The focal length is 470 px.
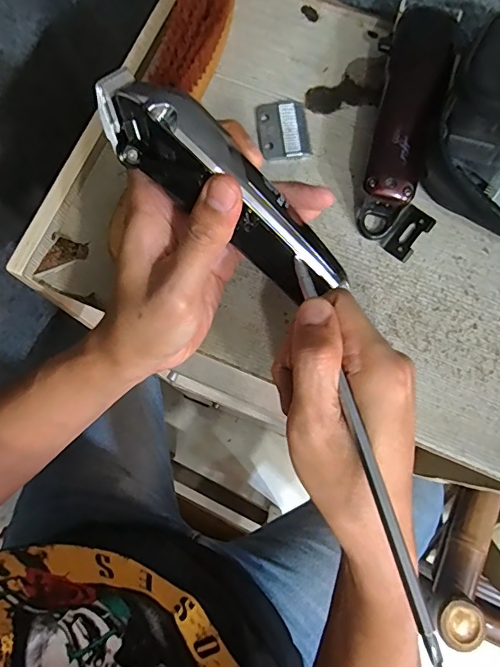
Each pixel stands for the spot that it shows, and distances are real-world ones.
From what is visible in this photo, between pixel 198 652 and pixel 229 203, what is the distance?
355 mm

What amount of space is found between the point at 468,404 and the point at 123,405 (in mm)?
480

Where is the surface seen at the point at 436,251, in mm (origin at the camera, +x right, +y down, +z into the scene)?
(132, -58, 333)

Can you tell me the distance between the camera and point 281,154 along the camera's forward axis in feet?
1.149

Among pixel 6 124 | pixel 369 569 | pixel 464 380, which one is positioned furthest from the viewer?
pixel 6 124

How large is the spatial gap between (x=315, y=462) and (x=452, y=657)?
135.0 cm

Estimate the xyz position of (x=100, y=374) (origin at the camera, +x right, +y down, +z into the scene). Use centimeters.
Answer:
(-9.0, 2.4, 28.1)

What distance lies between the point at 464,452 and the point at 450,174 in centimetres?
18.2

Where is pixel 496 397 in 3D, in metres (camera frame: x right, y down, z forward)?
(0.163, 0.042, 0.310)

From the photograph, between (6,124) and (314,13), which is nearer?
(314,13)

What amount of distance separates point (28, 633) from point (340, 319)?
249mm

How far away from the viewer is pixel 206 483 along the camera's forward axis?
1.037m

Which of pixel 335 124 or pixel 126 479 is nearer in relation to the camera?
pixel 335 124

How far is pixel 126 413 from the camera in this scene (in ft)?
2.156

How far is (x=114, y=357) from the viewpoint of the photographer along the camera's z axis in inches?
10.73

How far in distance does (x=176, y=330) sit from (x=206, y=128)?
0.337 feet

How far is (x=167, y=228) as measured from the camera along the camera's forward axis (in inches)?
9.95

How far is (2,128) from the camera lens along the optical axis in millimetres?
572

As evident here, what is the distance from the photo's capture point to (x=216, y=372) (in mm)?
592

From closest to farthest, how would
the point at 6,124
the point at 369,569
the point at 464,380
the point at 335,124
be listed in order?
the point at 369,569
the point at 464,380
the point at 335,124
the point at 6,124

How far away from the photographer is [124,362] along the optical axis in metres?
0.273

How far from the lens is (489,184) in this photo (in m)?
0.319

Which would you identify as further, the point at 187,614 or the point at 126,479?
the point at 126,479
